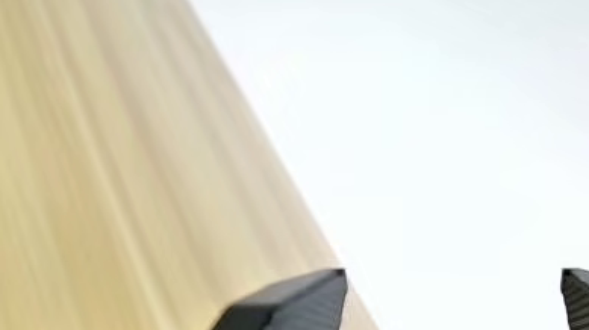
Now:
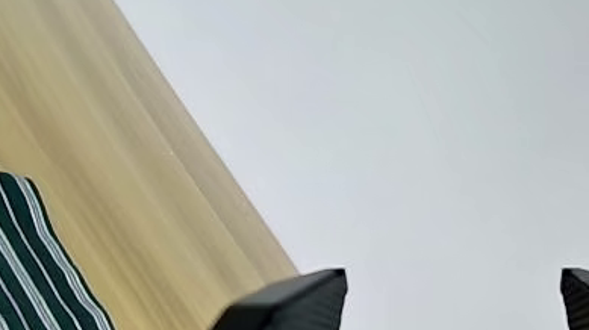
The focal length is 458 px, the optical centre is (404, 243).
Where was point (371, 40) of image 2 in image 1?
[536, 157]
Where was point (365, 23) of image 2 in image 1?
[530, 140]
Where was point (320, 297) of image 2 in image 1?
on the gripper
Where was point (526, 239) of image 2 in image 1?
out of view
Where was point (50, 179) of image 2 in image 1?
out of view
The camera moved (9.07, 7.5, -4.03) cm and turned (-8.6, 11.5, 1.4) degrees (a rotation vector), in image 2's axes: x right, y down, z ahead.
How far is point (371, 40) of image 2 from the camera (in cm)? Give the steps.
Match in image 1: (536, 157)
Lens distortion: small
Without the rotation = (536, 157) rotated by (8.6, -11.5, -1.4) degrees = (441, 85)
Shift in x = 441 - 371 = 70 px
Pixels from centre = 441 - 404 = 37 px
Depth = (focal length * move right - pixels from centre * move ahead) / shift = (458 * 9.07 - 37 * (-4.03)) / 70 = (4154.06 - (-149.11)) / 70 = 4303.17 / 70 = 61.5 cm
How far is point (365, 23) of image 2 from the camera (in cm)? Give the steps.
Match in image 1: (530, 140)
Lens distortion: small
Without the rotation = (530, 140) rotated by (8.6, -11.5, -1.4) degrees = (435, 67)
Shift in x = 435 - 365 = 70 px
Pixels from centre = 435 - 404 = 31 px
Depth = (focal length * move right - pixels from centre * move ahead) / shift = (458 * 9.07 - 31 * (-4.03)) / 70 = (4154.06 - (-124.93)) / 70 = 4278.99 / 70 = 61.1 cm
